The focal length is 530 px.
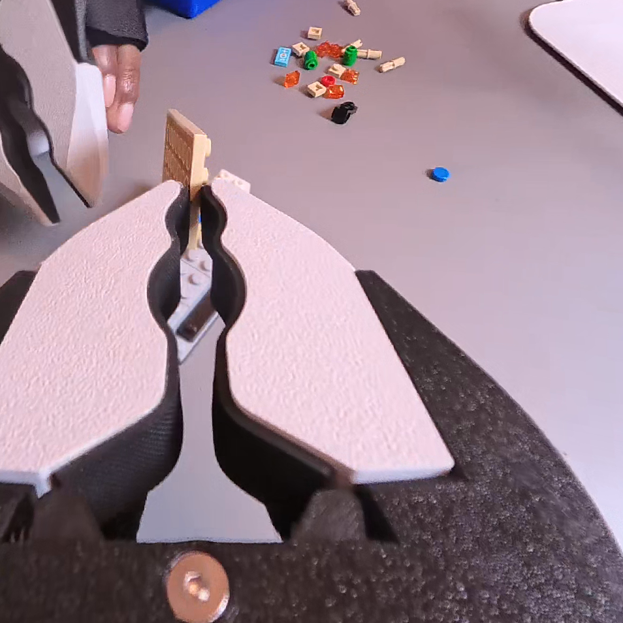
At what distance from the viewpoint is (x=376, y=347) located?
8.7 cm

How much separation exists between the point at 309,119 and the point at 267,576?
0.271 meters

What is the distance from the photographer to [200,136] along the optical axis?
0.130 metres

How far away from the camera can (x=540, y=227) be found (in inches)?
10.90

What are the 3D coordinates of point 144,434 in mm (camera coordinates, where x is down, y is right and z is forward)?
(15, -23, 69)

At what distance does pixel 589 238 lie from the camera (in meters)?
0.278

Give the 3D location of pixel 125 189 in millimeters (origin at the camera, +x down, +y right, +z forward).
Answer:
(-62, -95, 244)

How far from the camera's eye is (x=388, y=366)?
0.276ft

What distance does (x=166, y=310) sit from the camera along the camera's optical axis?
101 millimetres

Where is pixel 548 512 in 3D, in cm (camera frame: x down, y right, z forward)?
(2.1, 2.5, 7.2)

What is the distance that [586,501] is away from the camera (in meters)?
0.074

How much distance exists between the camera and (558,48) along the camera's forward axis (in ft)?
1.145

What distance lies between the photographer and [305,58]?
12.21 inches
